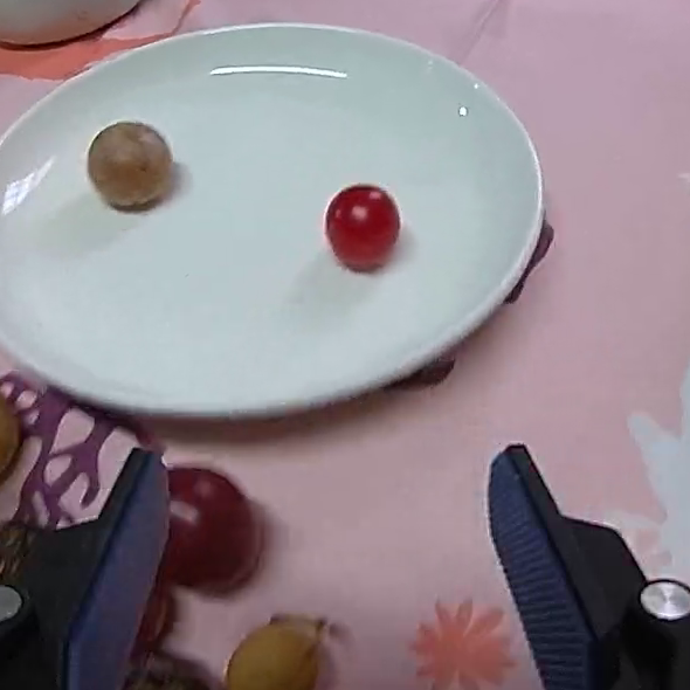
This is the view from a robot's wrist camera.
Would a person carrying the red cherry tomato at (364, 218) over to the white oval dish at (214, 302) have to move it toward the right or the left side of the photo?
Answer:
Left.
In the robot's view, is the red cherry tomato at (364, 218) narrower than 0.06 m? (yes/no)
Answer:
Yes.
